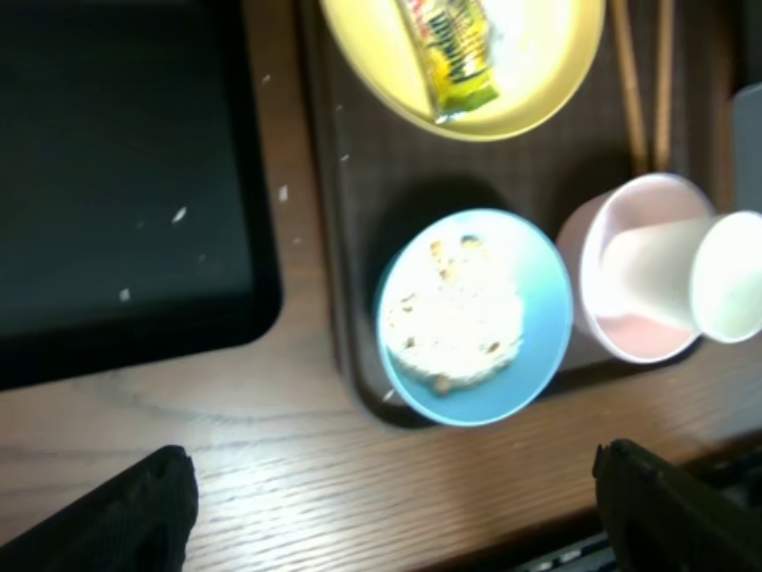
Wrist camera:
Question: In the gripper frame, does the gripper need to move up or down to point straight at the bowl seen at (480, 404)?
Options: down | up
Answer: down

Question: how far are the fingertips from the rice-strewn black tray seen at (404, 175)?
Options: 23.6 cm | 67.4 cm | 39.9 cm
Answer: 23.6 cm

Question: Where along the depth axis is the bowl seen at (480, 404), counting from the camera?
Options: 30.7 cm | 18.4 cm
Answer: 30.7 cm

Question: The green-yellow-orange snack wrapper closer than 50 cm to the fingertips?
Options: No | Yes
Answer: Yes

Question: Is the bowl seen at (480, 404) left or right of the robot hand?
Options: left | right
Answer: right

